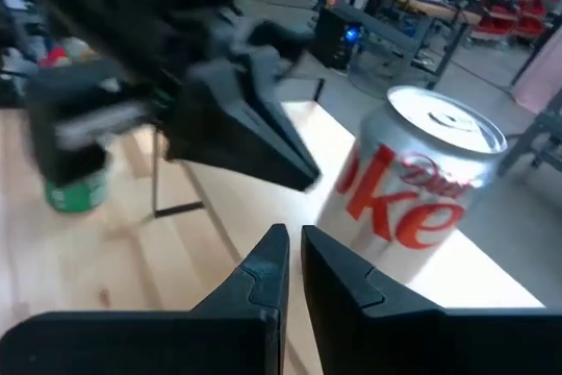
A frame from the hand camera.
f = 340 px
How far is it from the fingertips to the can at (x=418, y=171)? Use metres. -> about 0.068 m
